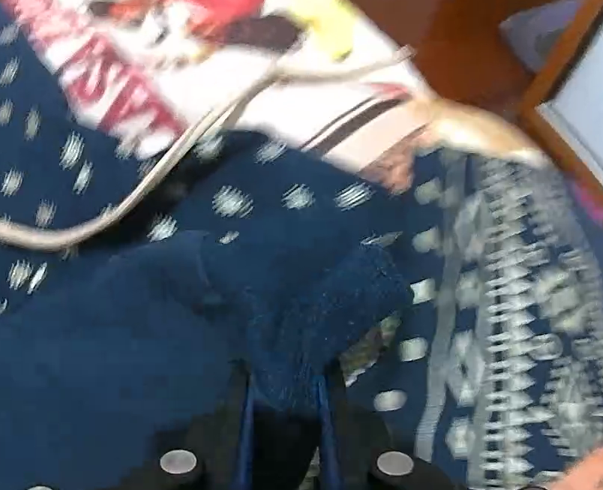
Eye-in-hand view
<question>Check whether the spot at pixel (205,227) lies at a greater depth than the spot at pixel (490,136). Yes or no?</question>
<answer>no</answer>
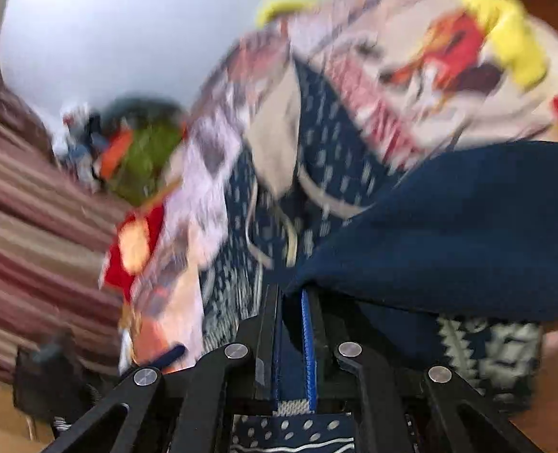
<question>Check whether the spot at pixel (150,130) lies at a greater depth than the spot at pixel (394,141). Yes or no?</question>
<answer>yes</answer>
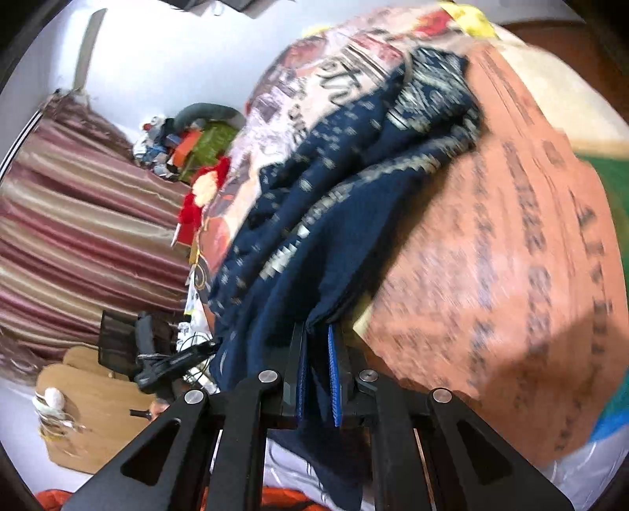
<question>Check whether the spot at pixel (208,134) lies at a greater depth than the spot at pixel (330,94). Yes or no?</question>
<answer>yes</answer>
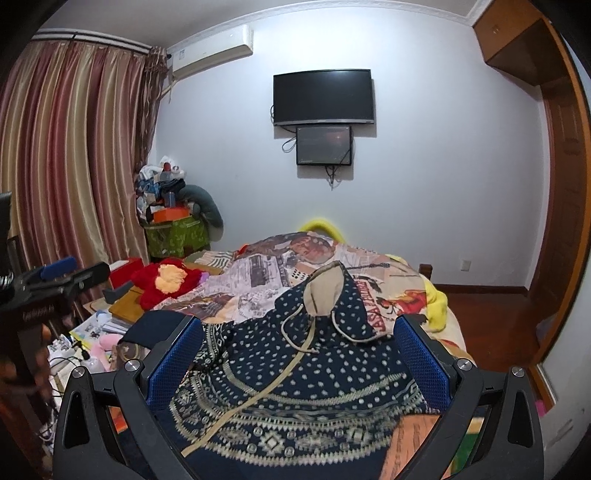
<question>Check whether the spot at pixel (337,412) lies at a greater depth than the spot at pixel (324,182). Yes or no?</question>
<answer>no</answer>
